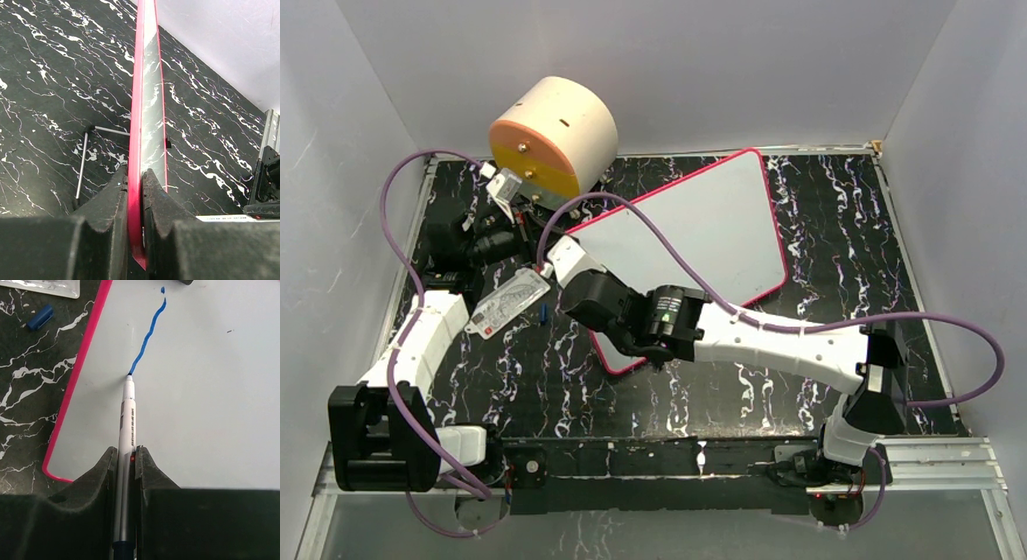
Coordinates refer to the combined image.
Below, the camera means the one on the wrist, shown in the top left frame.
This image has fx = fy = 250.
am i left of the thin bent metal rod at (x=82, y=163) no
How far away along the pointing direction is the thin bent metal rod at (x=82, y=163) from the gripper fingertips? approx. 0.151 metres
